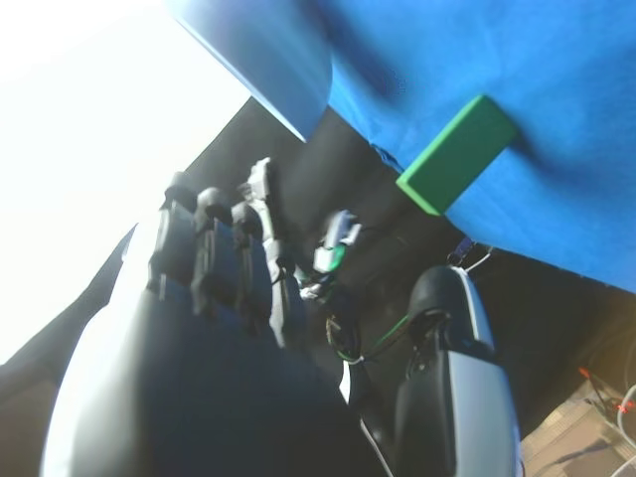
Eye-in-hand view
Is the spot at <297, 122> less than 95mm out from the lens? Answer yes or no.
no

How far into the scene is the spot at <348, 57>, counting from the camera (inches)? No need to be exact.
9in

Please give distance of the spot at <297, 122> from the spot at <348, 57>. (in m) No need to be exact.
0.06m

